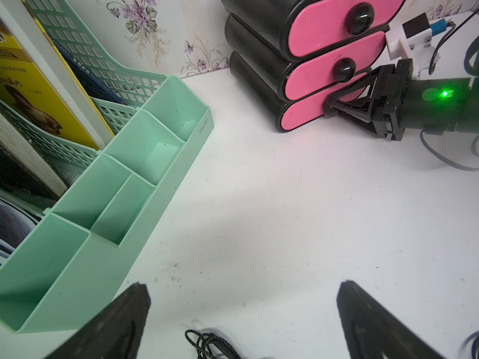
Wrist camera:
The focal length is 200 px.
How much lateral travel brings the tool tip in line with the yellow book at 36,100 (centimetres)? No need to be exact. Leave out the unit. Count left as positive. 29
Find the depth of the yellow book at 36,100. [centimetres] No need to be exact. Leave out the unit. 28
From the wrist camera view, how far is the green organizer at 58,280 from the fingertips (centimetres)? No need to be exact. Leave out the unit. 18
Please report the distance between the lens and the drawer at 302,27. [centimetres] No need to be exact. Leave out the unit. 23
